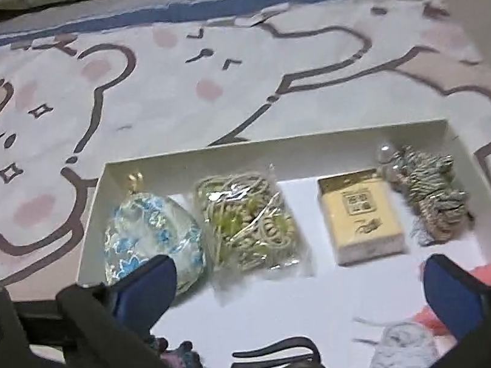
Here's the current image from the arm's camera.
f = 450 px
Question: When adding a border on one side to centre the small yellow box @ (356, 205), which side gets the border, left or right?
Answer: Right

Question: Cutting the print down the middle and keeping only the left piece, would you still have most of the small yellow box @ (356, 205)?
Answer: No

